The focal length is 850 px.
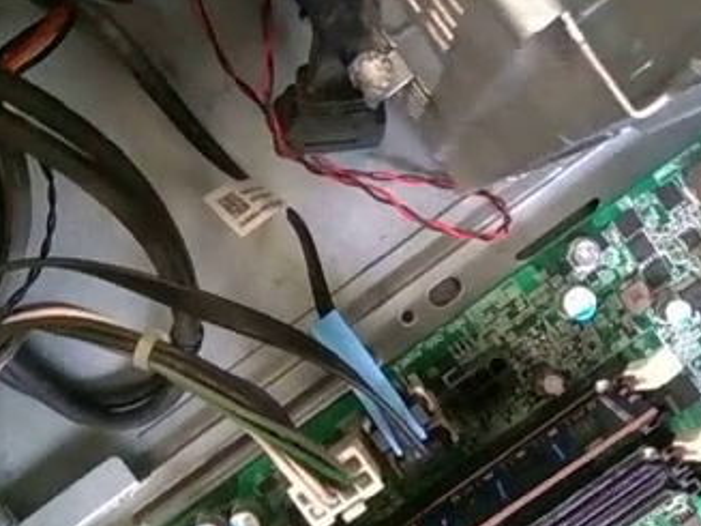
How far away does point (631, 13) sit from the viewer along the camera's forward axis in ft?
0.714

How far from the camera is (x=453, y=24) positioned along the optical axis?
10.6cm

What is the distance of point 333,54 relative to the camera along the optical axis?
0.469 ft

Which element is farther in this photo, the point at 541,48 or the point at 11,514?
the point at 11,514

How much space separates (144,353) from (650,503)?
0.416 feet

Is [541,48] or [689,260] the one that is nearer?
[541,48]

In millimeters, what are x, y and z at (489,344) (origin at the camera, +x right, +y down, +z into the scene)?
(34, 20, 207)

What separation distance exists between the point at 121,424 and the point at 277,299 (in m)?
0.051

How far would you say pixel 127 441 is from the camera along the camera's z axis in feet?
0.726

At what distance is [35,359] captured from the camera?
221 mm

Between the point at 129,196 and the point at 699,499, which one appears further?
the point at 699,499

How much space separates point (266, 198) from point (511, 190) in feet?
0.205

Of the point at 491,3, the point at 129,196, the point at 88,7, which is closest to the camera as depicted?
the point at 491,3

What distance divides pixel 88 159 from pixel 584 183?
0.119 meters

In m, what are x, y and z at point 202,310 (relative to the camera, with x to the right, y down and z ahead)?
(-0.029, 0.010, 0.168)

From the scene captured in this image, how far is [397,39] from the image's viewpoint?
0.143 metres

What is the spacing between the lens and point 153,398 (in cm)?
21.3

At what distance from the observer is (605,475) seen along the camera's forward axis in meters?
0.200

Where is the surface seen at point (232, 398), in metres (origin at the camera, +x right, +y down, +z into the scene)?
(-0.022, 0.025, 0.156)

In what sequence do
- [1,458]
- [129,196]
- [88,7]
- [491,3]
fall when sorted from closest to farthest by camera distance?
[491,3]
[129,196]
[88,7]
[1,458]

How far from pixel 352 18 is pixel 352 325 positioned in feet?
0.323

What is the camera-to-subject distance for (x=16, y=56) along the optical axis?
189 mm
